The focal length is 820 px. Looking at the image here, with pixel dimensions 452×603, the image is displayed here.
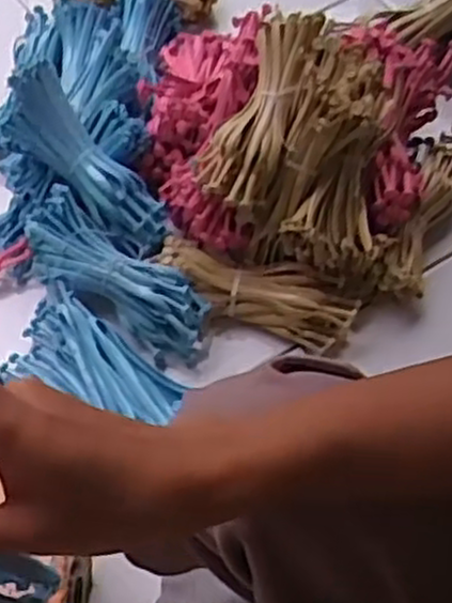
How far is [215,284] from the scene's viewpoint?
0.863 m

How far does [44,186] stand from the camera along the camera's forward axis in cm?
89.4

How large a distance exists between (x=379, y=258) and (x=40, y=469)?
0.630 m

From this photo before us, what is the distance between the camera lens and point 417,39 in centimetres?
99.8

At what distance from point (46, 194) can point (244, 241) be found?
8.44 inches

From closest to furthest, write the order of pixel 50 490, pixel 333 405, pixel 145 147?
pixel 50 490
pixel 333 405
pixel 145 147

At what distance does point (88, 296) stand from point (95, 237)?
0.062 metres

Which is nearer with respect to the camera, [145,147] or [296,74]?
[296,74]

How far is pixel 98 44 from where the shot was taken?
95.2 centimetres

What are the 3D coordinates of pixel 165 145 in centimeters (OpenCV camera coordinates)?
(-6.7, -16.5, 92.5)

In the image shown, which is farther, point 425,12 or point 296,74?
point 425,12

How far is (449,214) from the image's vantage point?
3.035 feet

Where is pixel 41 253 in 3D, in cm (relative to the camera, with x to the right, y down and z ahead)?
(-19.3, -4.8, 87.1)

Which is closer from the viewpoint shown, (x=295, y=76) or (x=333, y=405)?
(x=333, y=405)

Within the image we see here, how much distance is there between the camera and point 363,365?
2.863 ft

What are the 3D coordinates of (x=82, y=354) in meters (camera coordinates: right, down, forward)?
(-0.144, 0.054, 0.827)

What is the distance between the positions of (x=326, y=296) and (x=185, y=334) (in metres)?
0.150

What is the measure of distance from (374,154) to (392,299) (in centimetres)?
14.6

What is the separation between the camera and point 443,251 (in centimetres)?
92.0

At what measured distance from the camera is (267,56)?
846mm

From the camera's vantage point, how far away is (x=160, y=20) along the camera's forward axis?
3.454 feet

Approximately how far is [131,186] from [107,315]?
0.452 feet

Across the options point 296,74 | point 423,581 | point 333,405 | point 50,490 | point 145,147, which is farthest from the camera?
point 145,147
